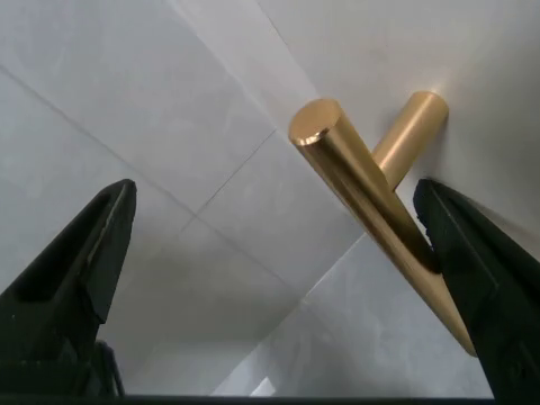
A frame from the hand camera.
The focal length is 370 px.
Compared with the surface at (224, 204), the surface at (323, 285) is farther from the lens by 21.7 centimeters.
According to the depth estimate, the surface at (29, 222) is 56.2 centimeters from the camera.
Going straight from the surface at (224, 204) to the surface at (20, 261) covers 35.7 centimeters.
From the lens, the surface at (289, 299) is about 86.1 centimeters away.
